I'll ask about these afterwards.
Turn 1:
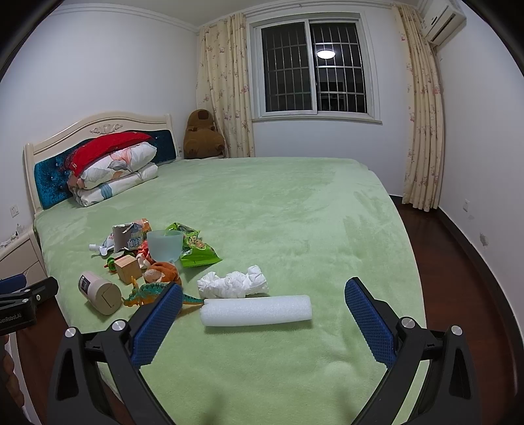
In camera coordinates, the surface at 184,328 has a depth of 19.6 cm.
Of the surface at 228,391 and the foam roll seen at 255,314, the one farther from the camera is the foam roll seen at 255,314.
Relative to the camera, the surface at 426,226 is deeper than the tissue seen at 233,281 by 118.9 cm.
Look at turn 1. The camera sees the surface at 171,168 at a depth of 165.1 cm.
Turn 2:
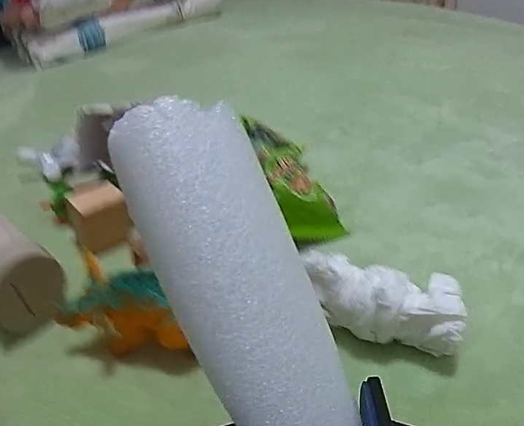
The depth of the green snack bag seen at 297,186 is 26.5 cm.
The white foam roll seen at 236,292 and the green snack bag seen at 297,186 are 18.4 cm apart.
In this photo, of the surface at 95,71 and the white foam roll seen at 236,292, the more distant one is the surface at 95,71.
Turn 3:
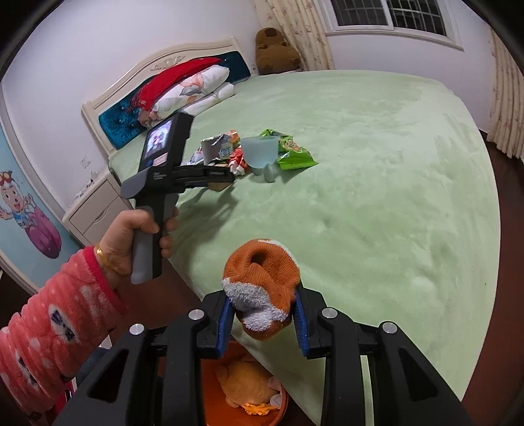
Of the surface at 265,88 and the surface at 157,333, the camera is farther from the surface at 265,88.
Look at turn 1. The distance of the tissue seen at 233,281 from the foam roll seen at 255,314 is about 5.5 cm.
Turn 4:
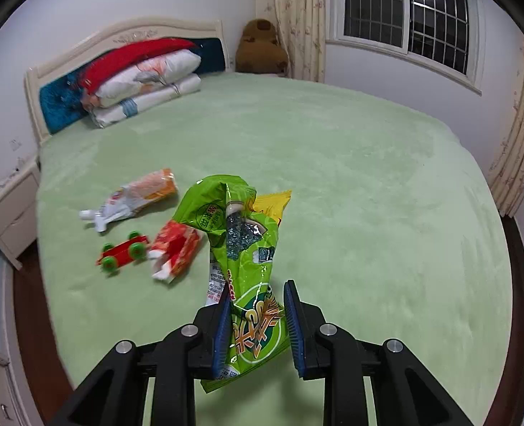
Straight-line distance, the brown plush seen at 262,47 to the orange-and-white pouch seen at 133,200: 235.9 cm.
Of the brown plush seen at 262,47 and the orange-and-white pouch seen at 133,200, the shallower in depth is the orange-and-white pouch.
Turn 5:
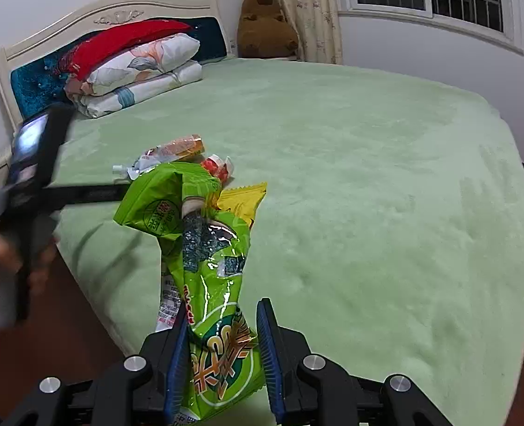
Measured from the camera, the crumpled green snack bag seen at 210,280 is 11.9 cm away.
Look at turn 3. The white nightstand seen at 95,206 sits 108.9 cm from the camera.
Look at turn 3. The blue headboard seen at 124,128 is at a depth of 121.0 cm.
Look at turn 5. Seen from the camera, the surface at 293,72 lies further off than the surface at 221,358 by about 121.5 cm.
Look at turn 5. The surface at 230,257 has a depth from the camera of 12.7 cm.
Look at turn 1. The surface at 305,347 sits 17.0 cm from the camera.
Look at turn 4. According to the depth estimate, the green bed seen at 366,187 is 33.3 cm from the camera.
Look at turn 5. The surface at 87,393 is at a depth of 5.8 cm.
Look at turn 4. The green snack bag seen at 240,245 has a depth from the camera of 12.2 cm.
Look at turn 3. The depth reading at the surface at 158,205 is 20.7 cm.
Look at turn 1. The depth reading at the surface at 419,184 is 164.2 cm.
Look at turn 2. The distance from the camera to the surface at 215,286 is 8.5 cm.
